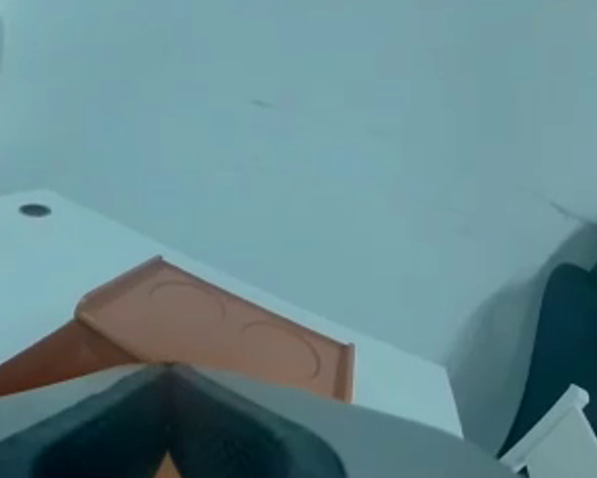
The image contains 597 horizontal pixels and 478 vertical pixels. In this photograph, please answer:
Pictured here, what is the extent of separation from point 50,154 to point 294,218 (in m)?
0.849

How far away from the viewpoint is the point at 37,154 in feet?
2.622

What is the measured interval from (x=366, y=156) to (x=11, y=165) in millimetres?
1255

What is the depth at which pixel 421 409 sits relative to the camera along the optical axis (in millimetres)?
422

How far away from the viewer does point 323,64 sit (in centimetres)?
66.1

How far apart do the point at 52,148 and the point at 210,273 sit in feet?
2.610

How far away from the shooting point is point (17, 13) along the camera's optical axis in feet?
2.096

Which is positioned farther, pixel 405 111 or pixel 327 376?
pixel 405 111

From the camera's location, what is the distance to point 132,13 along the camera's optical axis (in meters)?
0.639

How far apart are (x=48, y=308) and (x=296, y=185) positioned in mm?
585

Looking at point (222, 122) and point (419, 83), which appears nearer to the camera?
point (419, 83)

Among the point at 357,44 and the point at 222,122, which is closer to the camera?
the point at 357,44

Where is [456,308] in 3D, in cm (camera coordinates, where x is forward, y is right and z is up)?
(78.6, 39.2, -16.9)

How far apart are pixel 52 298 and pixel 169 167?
0.537 m

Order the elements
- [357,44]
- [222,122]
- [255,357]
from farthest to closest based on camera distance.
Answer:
[222,122], [357,44], [255,357]

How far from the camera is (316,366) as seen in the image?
0.299 metres

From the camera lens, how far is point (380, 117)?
0.684 meters

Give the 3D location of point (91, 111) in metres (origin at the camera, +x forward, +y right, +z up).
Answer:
(0.736, -0.600, 0.391)

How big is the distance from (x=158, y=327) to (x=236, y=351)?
0.075 m

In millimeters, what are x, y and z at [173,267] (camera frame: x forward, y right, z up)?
(344, -144, -36)

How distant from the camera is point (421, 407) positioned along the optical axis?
0.426m

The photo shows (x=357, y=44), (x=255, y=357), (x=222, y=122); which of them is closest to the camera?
(x=255, y=357)

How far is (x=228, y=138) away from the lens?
72.9 centimetres
